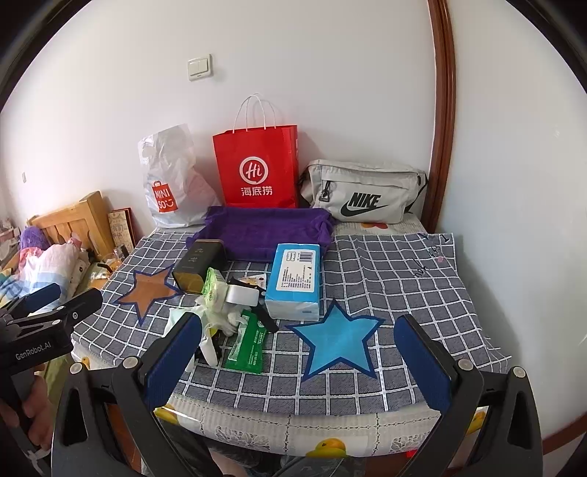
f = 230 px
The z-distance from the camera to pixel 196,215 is 64.8 centimetres.
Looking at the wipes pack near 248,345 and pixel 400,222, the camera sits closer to the wipes pack near 248,345.
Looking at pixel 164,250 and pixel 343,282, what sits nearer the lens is pixel 343,282.
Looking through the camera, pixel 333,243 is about 58.2 centimetres away.
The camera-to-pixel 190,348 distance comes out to 8.9 centimetres.
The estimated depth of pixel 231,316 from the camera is 37.0 centimetres.
